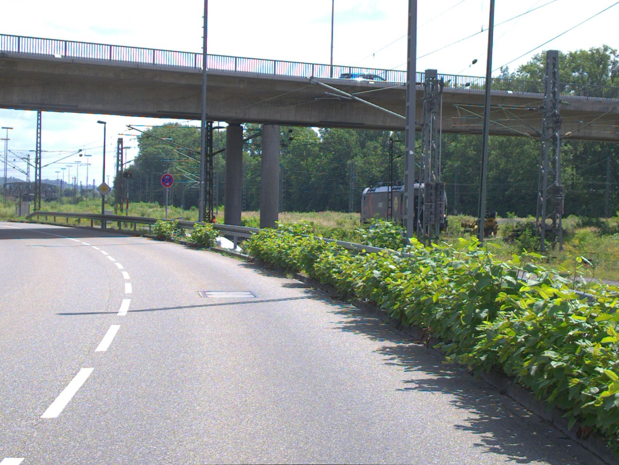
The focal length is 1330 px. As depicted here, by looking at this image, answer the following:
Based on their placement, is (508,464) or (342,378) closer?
(508,464)

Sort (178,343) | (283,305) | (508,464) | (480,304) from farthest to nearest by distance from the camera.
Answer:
(283,305)
(178,343)
(480,304)
(508,464)

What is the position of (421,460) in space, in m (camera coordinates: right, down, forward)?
(0.68, 1.36, 8.00)

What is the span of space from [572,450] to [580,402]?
47 cm

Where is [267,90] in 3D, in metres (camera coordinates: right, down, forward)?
(-2.19, -7.30, 68.50)

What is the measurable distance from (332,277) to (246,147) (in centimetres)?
5485

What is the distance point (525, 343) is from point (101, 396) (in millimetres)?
3455

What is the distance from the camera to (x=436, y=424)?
30.5 feet

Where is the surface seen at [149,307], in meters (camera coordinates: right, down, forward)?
(-2.36, 1.09, 19.52)

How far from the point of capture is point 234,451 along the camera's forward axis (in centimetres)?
825

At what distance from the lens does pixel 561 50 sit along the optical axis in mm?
59527

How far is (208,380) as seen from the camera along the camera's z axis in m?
11.5

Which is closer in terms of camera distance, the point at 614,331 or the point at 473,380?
the point at 614,331

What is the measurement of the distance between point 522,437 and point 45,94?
56249 millimetres

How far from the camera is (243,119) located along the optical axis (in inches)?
3074

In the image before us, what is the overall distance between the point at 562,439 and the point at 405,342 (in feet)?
19.5

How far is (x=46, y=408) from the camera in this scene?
9935 mm

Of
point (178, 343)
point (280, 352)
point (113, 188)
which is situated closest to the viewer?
point (280, 352)

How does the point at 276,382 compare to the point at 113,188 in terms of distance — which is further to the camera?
the point at 113,188

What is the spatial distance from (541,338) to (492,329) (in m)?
2.16

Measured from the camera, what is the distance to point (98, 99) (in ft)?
212

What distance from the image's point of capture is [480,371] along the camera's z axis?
36.5ft

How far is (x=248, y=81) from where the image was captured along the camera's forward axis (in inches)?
2598
